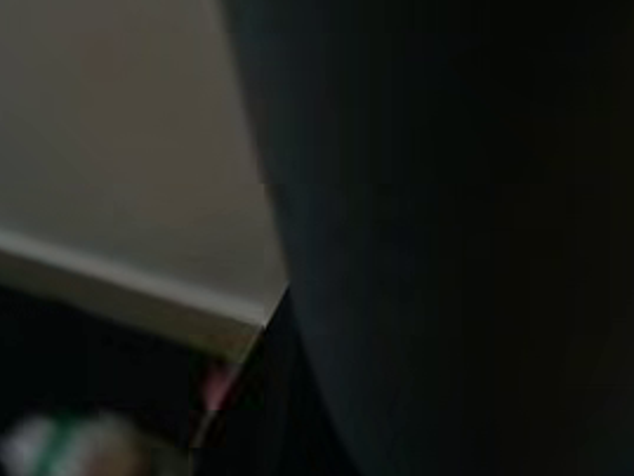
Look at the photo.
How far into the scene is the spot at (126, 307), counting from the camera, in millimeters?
About 881 mm.
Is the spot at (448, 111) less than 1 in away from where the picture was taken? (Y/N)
N
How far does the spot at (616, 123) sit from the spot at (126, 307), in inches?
That's roughly 33.7 in.
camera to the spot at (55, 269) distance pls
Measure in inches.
The spot at (55, 269) sits about 34.5 in away.
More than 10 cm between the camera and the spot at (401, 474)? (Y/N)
N
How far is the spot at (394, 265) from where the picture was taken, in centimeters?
Around 5.8 cm.
